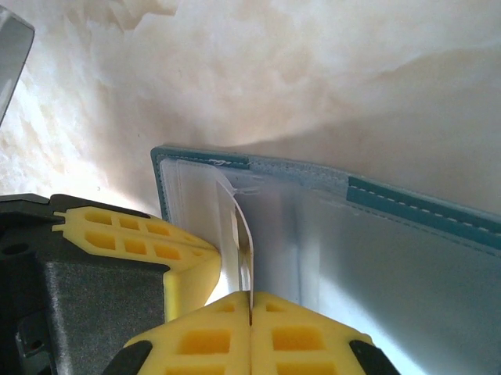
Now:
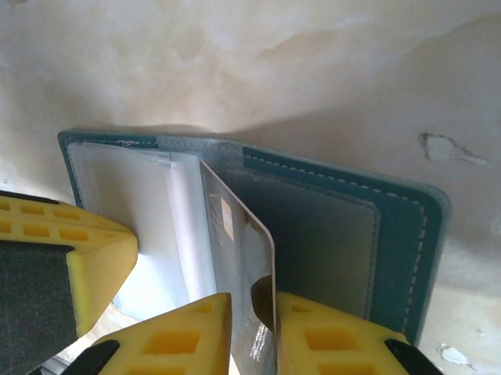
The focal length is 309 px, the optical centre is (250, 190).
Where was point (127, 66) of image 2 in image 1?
[225, 87]
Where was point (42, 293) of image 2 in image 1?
[139, 309]
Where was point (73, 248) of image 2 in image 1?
[169, 268]
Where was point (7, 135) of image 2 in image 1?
[104, 147]
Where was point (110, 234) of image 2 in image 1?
[198, 252]
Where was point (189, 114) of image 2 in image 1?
[287, 137]
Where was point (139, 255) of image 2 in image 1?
[220, 272]
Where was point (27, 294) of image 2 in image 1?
[127, 309]
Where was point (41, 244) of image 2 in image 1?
[141, 261]
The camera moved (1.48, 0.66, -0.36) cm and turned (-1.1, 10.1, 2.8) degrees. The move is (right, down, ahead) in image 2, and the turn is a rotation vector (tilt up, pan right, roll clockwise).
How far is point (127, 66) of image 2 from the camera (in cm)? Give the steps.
In image 1: (225, 87)
Lens distortion: small
Without the rotation = (225, 87) rotated by (1.1, -10.1, -2.8) degrees = (163, 80)
Shift in x = 163 − 127 = 36 px
Pixels from centre = 163 − 250 = -87 px
Depth = (focal length × move right − pixels from centre × move ahead) / shift = (309 × 1.48 − (-87) × (-0.36)) / 36 = (457.32 − 31.32) / 36 = 426 / 36 = 11.8 cm
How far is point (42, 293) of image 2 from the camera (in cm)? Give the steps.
In image 1: (139, 309)
Lens distortion: small
Without the rotation = (139, 309) rotated by (1.1, -10.1, -2.8) degrees = (80, 319)
Shift in x = 80 − 42 = 38 px
Pixels from centre = 80 − 250 = -170 px
Depth = (focal length × move right − pixels from centre × move ahead) / shift = (309 × 1.48 − (-170) × (-0.36)) / 38 = (457.32 − 61.2) / 38 = 396.12 / 38 = 10.4 cm
